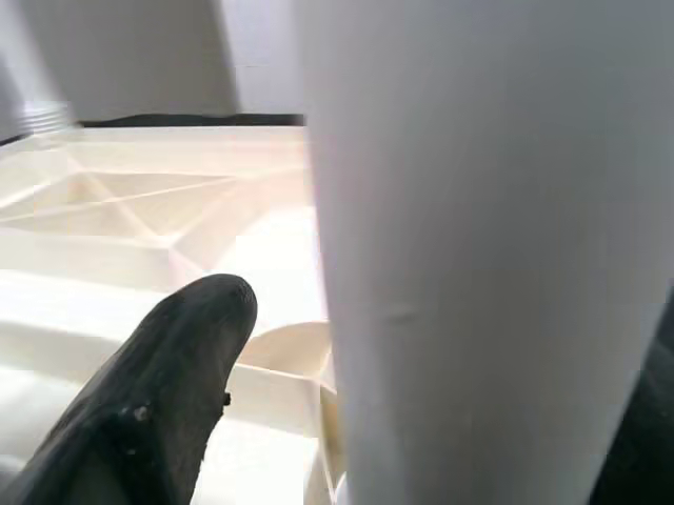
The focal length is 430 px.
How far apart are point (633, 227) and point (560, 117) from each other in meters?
0.01

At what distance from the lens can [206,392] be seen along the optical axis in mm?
70

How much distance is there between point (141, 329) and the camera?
7.1cm

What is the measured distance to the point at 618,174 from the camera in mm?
45

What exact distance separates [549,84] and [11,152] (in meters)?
0.54

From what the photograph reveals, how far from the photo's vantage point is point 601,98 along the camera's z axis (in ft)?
0.14

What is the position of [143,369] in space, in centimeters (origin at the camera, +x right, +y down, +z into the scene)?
(-2.8, 1.8, 6.2)

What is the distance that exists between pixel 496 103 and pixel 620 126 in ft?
0.04

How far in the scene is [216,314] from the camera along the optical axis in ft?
0.26

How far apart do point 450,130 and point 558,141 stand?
0.038ft

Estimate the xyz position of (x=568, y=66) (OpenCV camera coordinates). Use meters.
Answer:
(0.024, -0.019, 0.044)

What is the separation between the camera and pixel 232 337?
0.268 feet

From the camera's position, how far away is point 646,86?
4.3cm

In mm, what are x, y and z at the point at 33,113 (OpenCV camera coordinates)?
(-314, -140, 437)

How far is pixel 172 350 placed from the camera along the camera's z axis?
6.6cm

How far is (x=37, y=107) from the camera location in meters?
0.44
